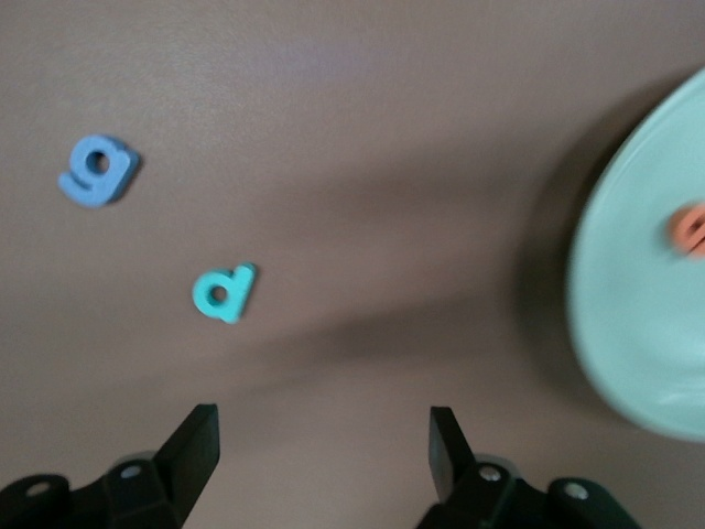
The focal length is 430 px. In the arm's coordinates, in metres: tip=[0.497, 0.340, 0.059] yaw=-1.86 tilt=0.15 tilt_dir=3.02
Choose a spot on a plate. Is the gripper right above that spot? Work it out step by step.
Plate: at (644, 332)
Spot straight below the gripper: (330, 343)
Gap right in the image ≈ 0.168 m
Gap up in the image ≈ 0.005 m
Image right, in the arm's axes = (cos(yaw), sin(yaw)) = (cos(-1.86), sin(-1.86)) = (-0.285, -0.958)
Image up, in the arm's axes = (-sin(yaw), cos(yaw)) = (0.958, -0.285)
Move = gap right × image right + gap up × image up = 0.168 × (-0.285, -0.958) + 0.005 × (0.958, -0.285) = (-0.043, -0.162) m
Goal = tip + move = (0.497, 0.340) + (-0.043, -0.162) = (0.454, 0.178) m
Distance to move = √((-0.043)² + (-0.162)²) = 0.168 m
Lined up (within 0.02 m)? 0.168 ≥ 0.02, so no
